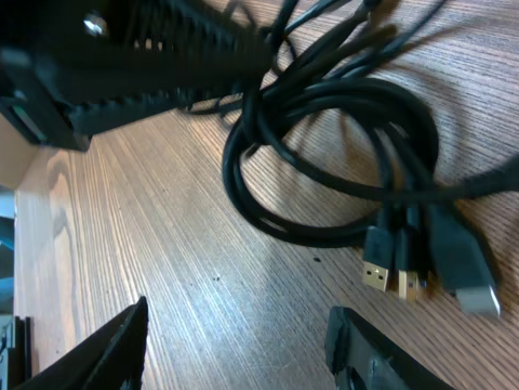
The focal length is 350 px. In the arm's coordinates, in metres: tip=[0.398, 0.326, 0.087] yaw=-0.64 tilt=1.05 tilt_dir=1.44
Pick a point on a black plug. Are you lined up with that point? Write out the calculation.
Black plug: at (460, 248)
Going straight down, the gripper lands at: (379, 337)
Offset right in the picture ≈ 0.043 m
Offset up in the picture ≈ 0.031 m
Picture right, in the arm's axes = (cos(yaw), sin(yaw)) = (cos(-0.64), sin(-0.64)) = (0.802, -0.597)
Picture up, in the arm's axes = (-sin(yaw), cos(yaw)) = (0.597, 0.802)
Move = offset right × picture right + offset up × picture up = 0.043 × (0.802, -0.597) + 0.031 × (0.597, 0.802) = (0.053, -0.001) m
New position = tip + move = (0.398, 0.326) + (0.053, -0.001) = (0.451, 0.325) m
Distance to move = √(0.053² + (-0.001)²) = 0.053 m
Lined up (within 0.02 m)? 0.053 ≥ 0.02, so no
